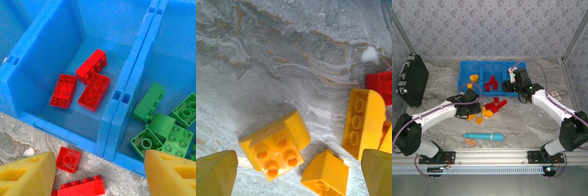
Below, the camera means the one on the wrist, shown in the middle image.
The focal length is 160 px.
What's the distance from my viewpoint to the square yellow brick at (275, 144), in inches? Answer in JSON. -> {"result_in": 4.7}
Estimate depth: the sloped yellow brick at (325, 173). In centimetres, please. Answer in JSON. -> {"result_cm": 14.1}
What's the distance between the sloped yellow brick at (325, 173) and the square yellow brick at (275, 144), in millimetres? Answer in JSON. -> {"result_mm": 57}
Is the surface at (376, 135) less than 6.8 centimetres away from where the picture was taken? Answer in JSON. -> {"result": false}
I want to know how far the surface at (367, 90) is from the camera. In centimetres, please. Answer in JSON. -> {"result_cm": 13.8}
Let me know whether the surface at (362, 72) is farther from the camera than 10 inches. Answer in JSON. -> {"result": false}
